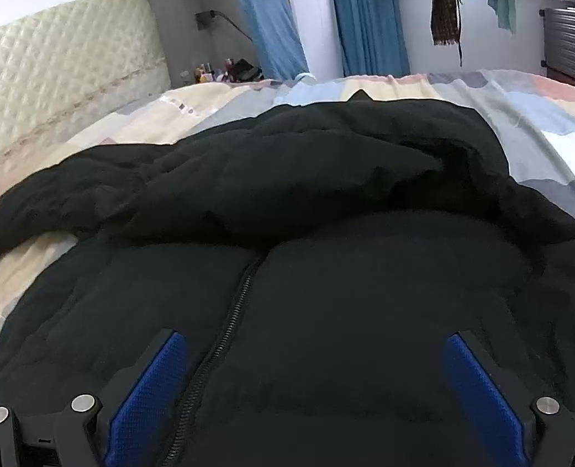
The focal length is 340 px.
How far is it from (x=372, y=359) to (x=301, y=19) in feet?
5.023

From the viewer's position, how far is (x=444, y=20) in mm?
1054

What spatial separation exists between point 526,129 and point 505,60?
1.802 m

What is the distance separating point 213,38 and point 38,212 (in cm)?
131.1

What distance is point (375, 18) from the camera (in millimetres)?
1675

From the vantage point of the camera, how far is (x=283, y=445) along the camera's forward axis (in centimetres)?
13.4

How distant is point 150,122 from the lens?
0.712 metres

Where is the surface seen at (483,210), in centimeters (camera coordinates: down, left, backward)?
(-2.0, -16.2, -24.9)

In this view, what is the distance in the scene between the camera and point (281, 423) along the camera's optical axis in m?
0.144

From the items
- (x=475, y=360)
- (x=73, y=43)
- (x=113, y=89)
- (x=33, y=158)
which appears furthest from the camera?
(x=113, y=89)

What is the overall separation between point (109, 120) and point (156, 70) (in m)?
0.463

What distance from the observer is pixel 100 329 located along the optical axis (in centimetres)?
22.7

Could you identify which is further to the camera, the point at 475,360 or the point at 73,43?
the point at 73,43

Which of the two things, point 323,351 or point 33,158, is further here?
point 33,158

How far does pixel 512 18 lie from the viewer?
109.3 centimetres

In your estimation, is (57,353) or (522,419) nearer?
(522,419)

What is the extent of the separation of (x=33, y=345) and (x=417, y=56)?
7.399 feet

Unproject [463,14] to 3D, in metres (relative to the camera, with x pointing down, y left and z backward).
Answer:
(-1.342, -1.032, -1.533)

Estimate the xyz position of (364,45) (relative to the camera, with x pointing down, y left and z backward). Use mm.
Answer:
(-1144, -447, -1797)

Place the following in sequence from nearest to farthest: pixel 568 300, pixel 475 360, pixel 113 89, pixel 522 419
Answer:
pixel 522 419, pixel 475 360, pixel 568 300, pixel 113 89

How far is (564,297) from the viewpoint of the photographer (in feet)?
0.536

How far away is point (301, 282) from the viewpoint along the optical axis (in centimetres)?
23.1

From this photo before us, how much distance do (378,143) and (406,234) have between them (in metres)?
0.076
